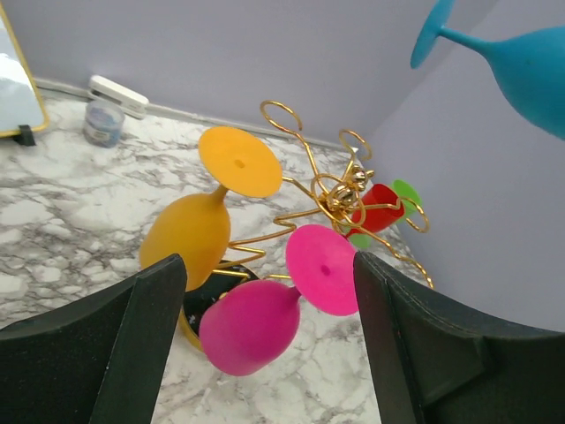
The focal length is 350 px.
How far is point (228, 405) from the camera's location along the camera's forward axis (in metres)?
0.460

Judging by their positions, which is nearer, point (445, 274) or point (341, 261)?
point (341, 261)

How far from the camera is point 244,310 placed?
1.007 feet

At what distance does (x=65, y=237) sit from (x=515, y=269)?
87.3 cm

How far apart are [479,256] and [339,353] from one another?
45.7 cm

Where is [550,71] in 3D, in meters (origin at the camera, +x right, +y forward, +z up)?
(0.197, 0.254, 0.107)

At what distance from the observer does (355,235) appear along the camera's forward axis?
0.826m

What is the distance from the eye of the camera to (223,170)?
264 mm

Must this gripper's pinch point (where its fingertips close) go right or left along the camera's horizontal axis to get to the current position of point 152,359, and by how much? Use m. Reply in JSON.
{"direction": "left", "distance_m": 0.036}

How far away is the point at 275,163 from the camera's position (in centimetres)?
30.1

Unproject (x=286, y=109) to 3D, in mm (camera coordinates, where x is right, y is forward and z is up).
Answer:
(1, 381, 118)

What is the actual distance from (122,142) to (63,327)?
2.038 ft

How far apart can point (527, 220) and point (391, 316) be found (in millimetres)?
819

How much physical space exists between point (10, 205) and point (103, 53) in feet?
1.046

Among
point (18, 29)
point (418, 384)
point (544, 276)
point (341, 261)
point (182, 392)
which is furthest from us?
point (544, 276)

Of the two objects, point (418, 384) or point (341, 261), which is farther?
point (341, 261)

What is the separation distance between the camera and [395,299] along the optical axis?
9.6 centimetres

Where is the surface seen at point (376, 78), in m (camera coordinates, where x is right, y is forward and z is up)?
(0.235, 0.893, 0.359)

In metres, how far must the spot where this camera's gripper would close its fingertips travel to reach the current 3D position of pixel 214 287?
0.405

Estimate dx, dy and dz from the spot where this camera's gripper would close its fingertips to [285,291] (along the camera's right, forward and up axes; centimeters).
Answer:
(0.7, 15.1, -4.6)

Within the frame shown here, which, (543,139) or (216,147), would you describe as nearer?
(216,147)

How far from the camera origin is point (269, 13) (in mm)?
650

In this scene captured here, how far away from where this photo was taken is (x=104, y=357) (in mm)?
81

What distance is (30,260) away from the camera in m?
0.433

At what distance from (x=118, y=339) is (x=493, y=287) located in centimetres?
89.9

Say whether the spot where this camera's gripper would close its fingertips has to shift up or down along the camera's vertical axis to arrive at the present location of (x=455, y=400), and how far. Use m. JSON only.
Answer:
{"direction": "down", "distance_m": 0.017}

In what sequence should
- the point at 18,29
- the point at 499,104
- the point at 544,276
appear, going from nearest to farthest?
the point at 18,29
the point at 544,276
the point at 499,104
